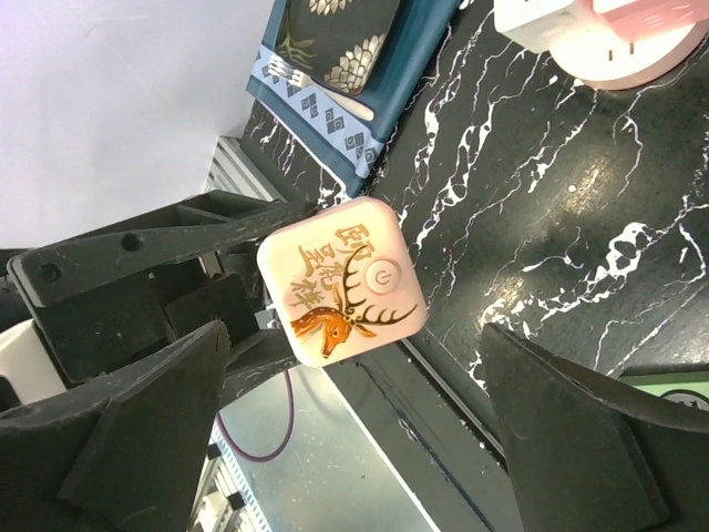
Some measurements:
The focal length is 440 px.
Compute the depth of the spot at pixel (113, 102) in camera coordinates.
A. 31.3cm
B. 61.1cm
B
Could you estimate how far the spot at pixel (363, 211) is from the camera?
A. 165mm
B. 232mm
A
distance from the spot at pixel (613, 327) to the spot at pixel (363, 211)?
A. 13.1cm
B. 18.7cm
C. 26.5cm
C
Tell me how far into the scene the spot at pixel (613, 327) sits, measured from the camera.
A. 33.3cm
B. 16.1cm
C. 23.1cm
A
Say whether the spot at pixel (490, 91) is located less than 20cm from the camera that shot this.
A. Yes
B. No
B
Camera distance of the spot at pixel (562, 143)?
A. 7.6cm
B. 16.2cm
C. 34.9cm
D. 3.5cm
C
